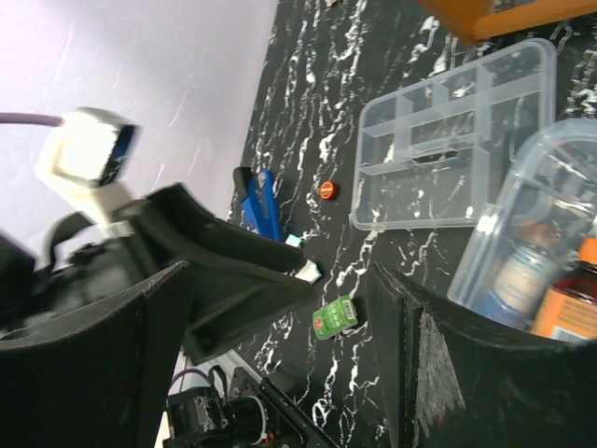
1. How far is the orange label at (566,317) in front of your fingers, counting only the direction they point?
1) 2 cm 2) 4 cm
1) 2 cm
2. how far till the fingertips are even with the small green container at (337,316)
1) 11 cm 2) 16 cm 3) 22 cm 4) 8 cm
1) 11 cm
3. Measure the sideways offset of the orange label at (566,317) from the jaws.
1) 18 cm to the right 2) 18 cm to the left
1) 18 cm to the right
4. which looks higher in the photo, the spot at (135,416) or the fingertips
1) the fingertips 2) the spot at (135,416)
1) the fingertips
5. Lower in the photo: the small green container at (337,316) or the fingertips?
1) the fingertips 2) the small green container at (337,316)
2) the small green container at (337,316)
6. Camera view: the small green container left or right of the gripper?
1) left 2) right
2) right
